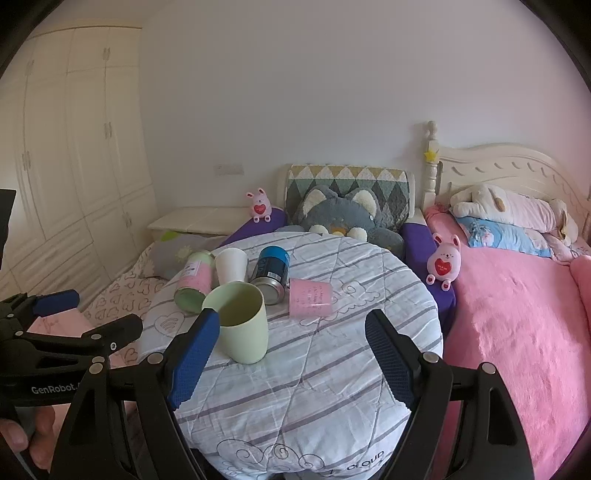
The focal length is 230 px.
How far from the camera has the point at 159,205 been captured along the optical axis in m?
1.897

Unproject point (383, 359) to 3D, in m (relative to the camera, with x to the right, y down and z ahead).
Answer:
(0.041, 0.048, 0.088)

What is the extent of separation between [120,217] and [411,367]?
2.124 metres

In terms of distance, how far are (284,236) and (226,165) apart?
112.2cm

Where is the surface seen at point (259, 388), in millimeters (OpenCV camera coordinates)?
(-40, 173, 255)

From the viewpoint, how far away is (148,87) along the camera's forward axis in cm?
130.6

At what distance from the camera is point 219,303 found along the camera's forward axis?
28.9 cm

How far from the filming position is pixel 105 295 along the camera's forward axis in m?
1.082

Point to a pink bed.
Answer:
(517, 313)

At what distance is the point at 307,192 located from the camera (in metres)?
1.167

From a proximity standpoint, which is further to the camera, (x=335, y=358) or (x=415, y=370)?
(x=335, y=358)

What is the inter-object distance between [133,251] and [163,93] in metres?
1.414

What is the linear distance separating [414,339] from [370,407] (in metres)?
0.134

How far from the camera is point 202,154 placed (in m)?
1.503

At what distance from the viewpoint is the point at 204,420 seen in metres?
0.212

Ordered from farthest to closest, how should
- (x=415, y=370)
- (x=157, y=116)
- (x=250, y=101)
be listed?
(x=157, y=116) > (x=250, y=101) > (x=415, y=370)

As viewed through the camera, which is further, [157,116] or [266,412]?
[157,116]

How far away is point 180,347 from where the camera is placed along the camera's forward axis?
0.079 meters
